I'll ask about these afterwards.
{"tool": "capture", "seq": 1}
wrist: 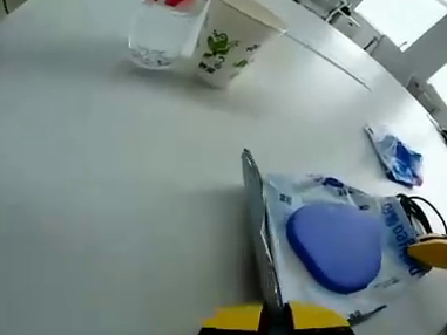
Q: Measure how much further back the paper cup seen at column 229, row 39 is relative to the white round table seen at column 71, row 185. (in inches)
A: 2.4 inches
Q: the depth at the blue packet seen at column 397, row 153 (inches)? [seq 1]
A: 13.1 inches
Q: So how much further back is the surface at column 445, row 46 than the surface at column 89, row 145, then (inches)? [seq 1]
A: 67.5 inches
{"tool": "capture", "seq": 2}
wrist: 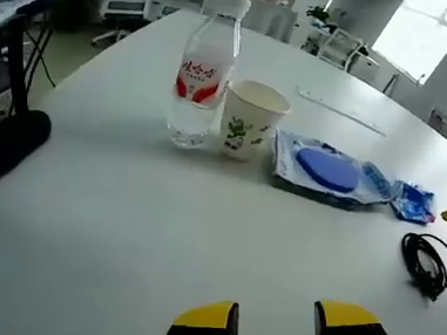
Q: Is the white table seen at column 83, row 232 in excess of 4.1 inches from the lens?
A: yes
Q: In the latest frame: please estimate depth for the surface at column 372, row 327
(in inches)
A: 2.6 inches
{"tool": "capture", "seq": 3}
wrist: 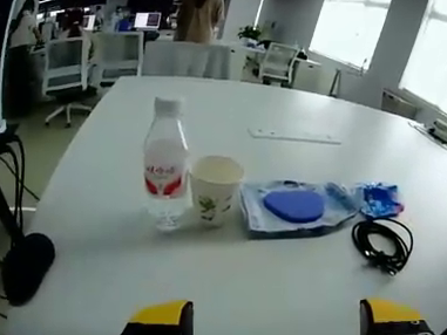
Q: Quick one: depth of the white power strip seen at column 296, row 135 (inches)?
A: 26.4 inches
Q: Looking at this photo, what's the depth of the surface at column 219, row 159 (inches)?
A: 13.7 inches
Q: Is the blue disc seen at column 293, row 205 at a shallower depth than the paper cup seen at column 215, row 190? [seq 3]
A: no
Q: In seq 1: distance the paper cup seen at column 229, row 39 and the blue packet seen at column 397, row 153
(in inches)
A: 12.8 inches
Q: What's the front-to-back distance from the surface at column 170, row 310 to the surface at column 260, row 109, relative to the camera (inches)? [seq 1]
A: 5.3 inches
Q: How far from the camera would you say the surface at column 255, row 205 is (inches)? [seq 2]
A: 10.2 inches
